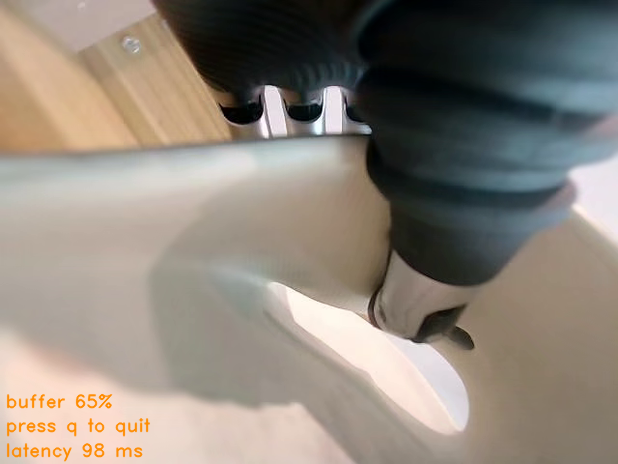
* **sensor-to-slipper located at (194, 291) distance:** 10.8cm
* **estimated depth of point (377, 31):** 4.8cm
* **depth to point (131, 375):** 13.4cm
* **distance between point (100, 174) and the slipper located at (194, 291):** 4.8cm
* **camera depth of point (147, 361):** 13.4cm
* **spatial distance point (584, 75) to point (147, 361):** 16.8cm
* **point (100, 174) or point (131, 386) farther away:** Point (131, 386)
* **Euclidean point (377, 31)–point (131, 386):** 16.3cm
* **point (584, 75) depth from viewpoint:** 4.1cm
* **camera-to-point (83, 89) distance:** 11.4cm
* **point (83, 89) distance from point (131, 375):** 12.3cm
